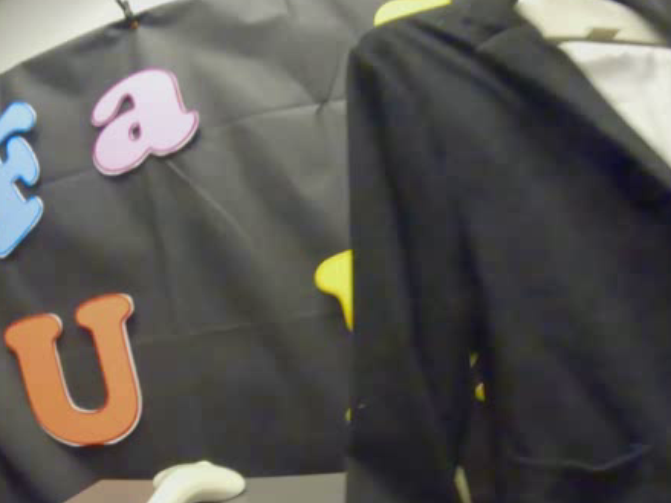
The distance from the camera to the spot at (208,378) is 0.757 m.
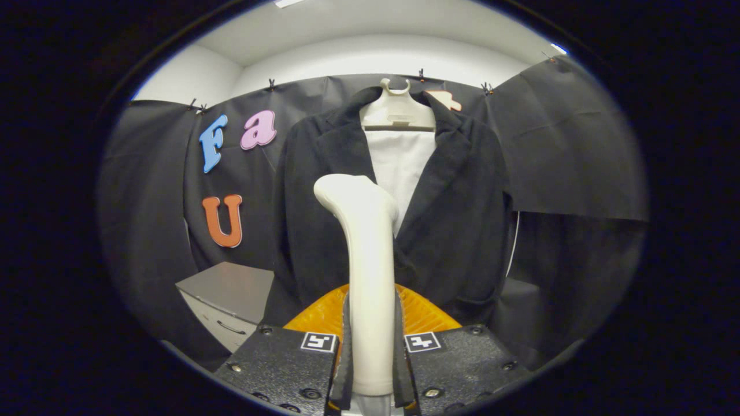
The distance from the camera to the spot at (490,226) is 0.260 m.
